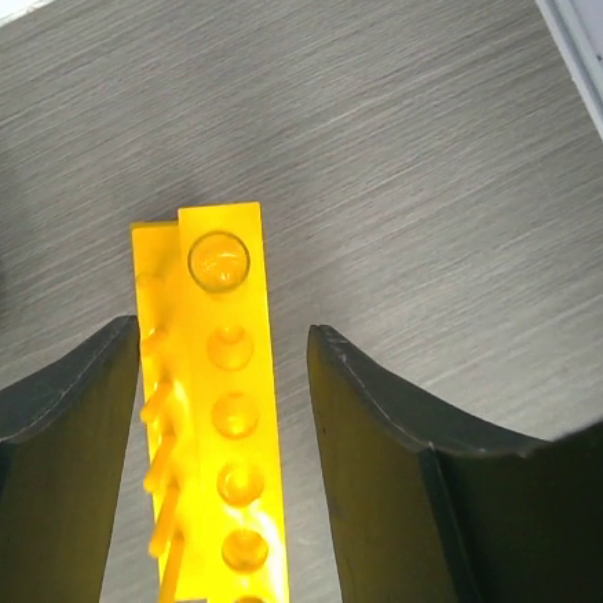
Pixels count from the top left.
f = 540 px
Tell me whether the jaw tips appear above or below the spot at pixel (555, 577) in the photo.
above
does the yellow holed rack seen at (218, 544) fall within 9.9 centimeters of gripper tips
nope
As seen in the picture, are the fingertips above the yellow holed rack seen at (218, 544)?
yep
